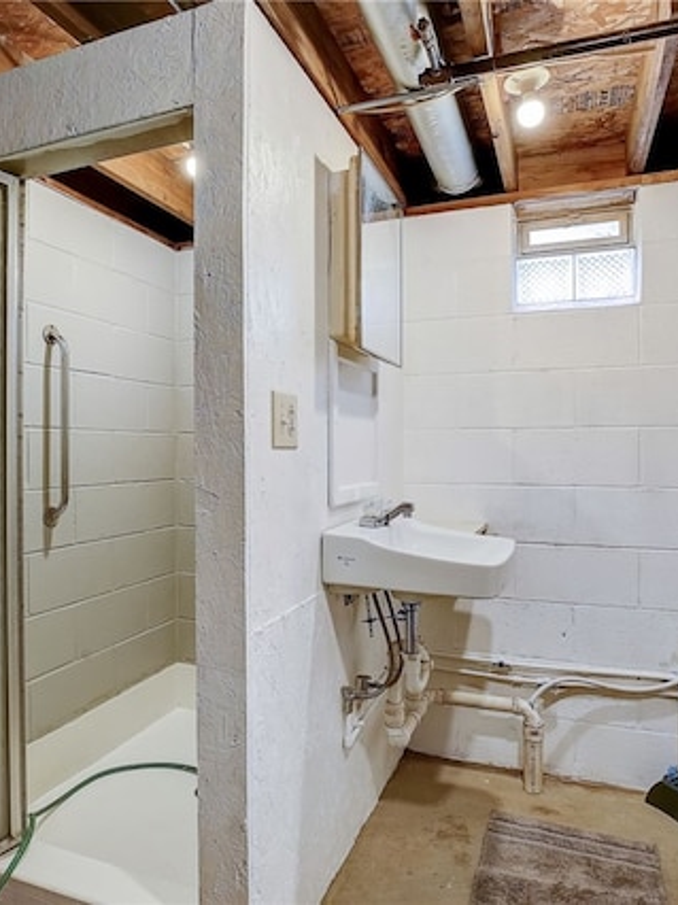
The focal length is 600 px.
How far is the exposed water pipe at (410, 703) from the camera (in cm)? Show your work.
Edges: (427, 651), (389, 744)
Actual size ≈ 32.6 cm
Apparent size = √((427 − 389)² + (744 − 651)²) = 100 px
Distance = focal length × actual size / apparent size = 600 × 32.6 / 100 = 195.6 cm
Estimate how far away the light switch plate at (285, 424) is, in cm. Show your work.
Edges: (284, 392), (284, 450)
Actual size ≈ 13.6 cm
Apparent size = 450 − 392 = 58 px
Distance = focal length × actual size / apparent size = 600 × 13.6 / 58 = 140.7 cm
